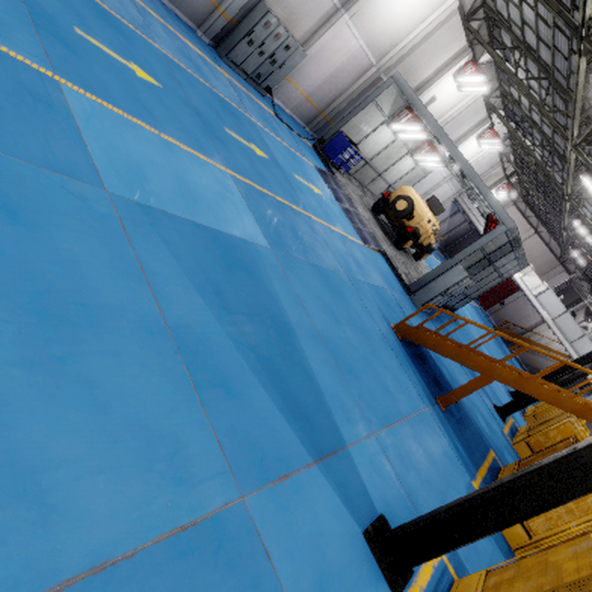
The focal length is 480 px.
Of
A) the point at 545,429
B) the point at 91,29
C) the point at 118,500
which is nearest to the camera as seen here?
the point at 118,500

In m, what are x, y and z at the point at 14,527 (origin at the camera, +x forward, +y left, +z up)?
(2.92, 1.74, -1.43)

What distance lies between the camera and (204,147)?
993cm

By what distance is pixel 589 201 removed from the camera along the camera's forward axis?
27.5 metres

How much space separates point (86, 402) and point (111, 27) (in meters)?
8.64

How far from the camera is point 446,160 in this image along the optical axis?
80.5 feet

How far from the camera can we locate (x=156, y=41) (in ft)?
38.1

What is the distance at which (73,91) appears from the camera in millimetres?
6854

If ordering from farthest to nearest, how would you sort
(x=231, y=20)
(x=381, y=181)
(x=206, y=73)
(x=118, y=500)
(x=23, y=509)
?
1. (x=381, y=181)
2. (x=231, y=20)
3. (x=206, y=73)
4. (x=118, y=500)
5. (x=23, y=509)

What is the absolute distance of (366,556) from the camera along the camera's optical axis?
583 centimetres

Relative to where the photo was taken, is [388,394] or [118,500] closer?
[118,500]

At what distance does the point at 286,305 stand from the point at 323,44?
47.9 feet

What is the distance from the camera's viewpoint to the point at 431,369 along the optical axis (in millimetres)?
14571

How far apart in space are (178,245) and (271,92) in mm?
13843

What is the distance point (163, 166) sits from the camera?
7.79m

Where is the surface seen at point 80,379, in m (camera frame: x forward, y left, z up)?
(3.99, 1.80, -0.70)

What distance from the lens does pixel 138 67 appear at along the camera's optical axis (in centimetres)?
957

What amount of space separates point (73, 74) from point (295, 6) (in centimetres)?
1235

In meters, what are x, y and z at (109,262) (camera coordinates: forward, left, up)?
(5.23, 2.03, 0.36)

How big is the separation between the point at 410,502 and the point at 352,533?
7.38 feet

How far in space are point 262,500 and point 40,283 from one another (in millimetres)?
3005

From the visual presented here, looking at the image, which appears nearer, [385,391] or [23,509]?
[23,509]

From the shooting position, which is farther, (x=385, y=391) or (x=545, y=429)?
(x=545, y=429)
